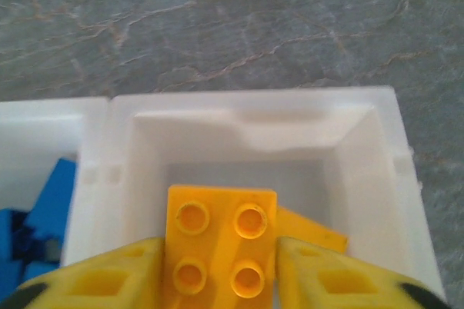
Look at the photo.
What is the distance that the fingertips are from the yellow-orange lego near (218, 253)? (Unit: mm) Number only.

7

